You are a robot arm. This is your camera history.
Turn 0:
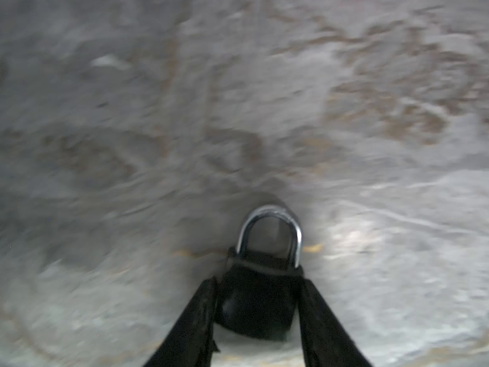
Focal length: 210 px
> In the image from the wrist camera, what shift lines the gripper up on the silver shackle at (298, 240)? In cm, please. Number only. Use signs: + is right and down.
+1.8, -2.2
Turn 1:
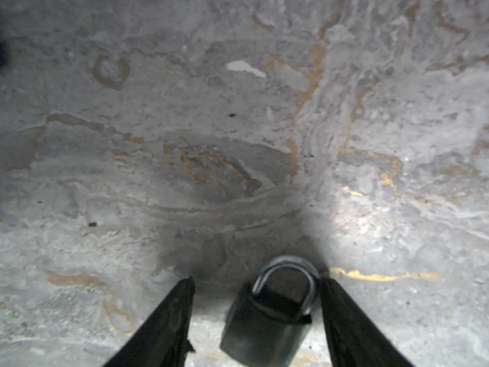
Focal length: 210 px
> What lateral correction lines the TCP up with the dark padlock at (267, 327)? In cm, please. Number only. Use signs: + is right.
+0.5
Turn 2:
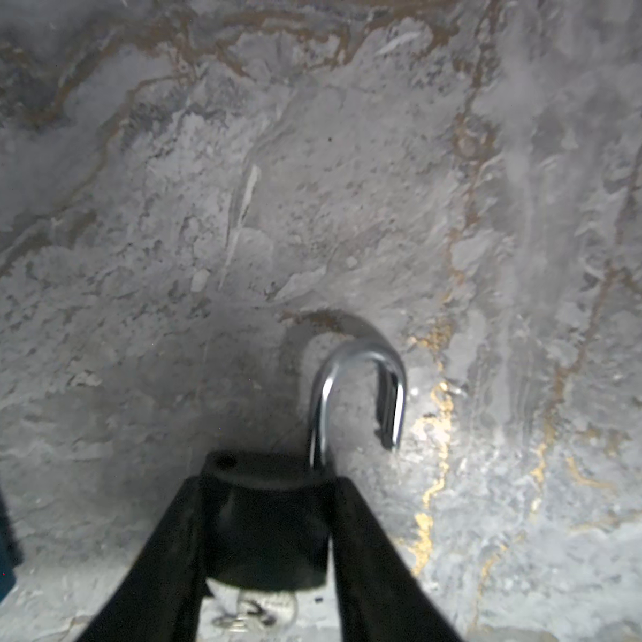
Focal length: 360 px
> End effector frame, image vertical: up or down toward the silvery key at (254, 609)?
down
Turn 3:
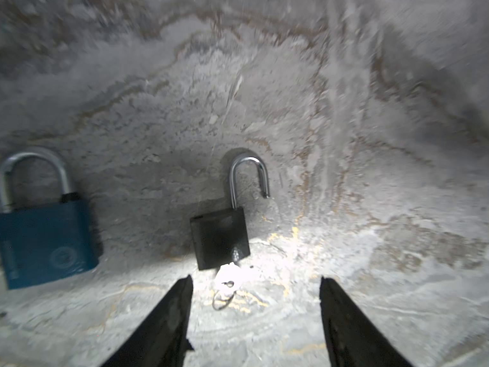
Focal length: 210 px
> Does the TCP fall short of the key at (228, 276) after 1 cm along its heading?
yes
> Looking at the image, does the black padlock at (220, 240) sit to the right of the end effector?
no
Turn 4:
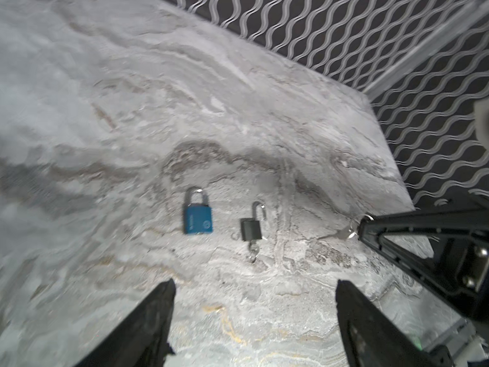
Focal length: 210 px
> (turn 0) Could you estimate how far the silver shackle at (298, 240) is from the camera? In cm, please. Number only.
9.2
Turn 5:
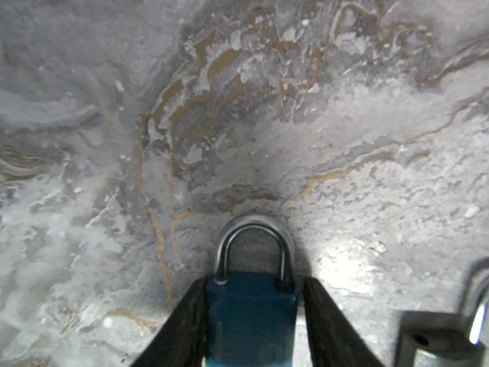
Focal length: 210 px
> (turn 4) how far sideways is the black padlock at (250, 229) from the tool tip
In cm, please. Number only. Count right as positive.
-0.7
